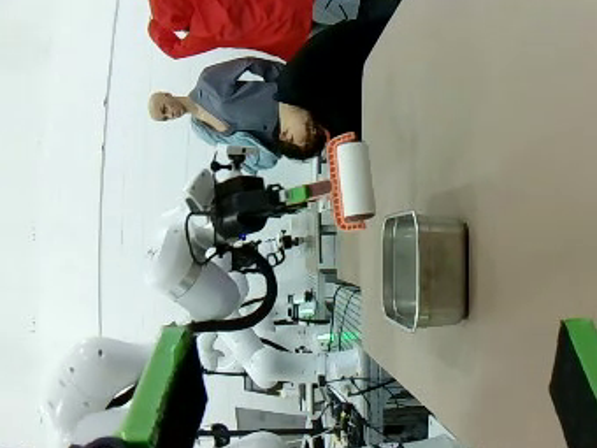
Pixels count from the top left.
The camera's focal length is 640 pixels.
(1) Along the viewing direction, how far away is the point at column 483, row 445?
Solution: roughly 0.6 m
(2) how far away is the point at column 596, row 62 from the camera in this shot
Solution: roughly 0.4 m
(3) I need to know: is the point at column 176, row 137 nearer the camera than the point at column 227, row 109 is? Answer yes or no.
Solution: no
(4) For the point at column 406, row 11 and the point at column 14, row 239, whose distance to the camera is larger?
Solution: the point at column 14, row 239
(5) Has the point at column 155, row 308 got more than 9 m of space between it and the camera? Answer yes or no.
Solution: no
